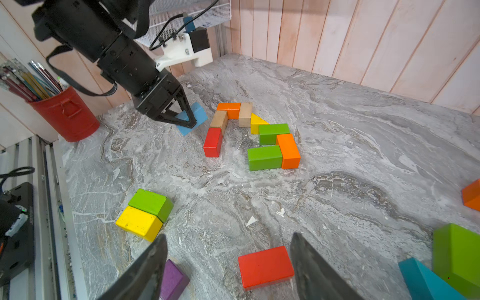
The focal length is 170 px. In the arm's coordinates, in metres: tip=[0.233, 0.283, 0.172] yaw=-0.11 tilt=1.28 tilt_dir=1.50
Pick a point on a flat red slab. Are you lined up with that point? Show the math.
Flat red slab: at (265, 267)
Spot straight below the gripper: (245, 288)
Error right in the picture ≈ 0.024 m
Error up in the picture ≈ 0.019 m
Picture right, in the arm's axes = (cos(yaw), sin(yaw)) = (cos(-0.11), sin(-0.11)) = (0.994, -0.110)
Picture up, in the arm's axes = (-sin(yaw), cos(yaw)) = (0.110, 0.994)
Move = error right * picture right + error up * picture up = 0.024 * (0.994, -0.110) + 0.019 * (0.110, 0.994) = (0.026, 0.016) m
Goal = tip + move = (0.233, 0.283) + (0.026, 0.016) = (0.259, 0.299) m
Distance to move = sqrt(0.026^2 + 0.016^2) = 0.031 m
Lined up (within 0.02 m)? 0.031 >= 0.02, so no
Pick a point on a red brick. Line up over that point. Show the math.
Red brick: at (213, 142)
Spot straight below the gripper: (245, 288)
Error right in the picture ≈ -0.054 m
Error up in the picture ≈ 0.221 m
Picture right, in the arm's axes = (cos(yaw), sin(yaw)) = (cos(-0.11), sin(-0.11)) = (0.994, -0.110)
Picture up, in the arm's axes = (-sin(yaw), cos(yaw)) = (0.110, 0.994)
Move = error right * picture right + error up * picture up = -0.054 * (0.994, -0.110) + 0.221 * (0.110, 0.994) = (-0.029, 0.226) m
Goal = tip + move = (0.233, 0.283) + (-0.029, 0.226) = (0.204, 0.509) m
Distance to move = sqrt((-0.029)^2 + 0.226^2) = 0.228 m
Lined up already (within 0.02 m)? 0.228 >= 0.02, so no
